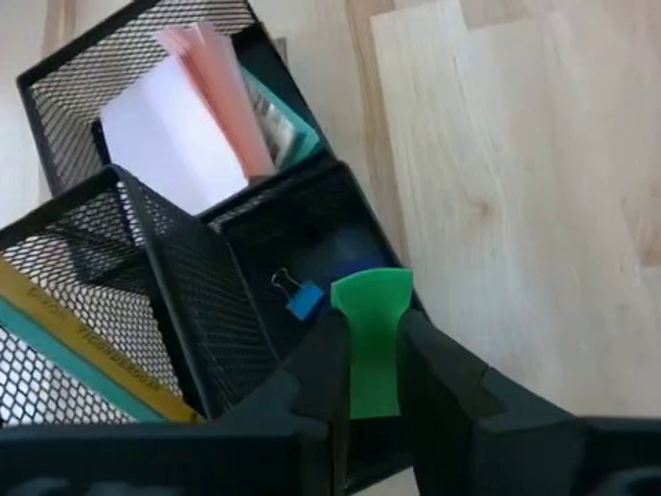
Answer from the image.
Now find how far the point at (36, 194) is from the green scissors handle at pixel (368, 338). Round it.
0.22 meters

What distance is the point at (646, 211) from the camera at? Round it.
0.18 meters

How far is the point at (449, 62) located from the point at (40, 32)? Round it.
0.24 meters

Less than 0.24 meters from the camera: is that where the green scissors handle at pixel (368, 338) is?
yes

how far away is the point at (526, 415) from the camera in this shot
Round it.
0.06 meters

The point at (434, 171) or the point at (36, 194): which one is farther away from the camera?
the point at (36, 194)

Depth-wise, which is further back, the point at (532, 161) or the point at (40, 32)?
the point at (40, 32)

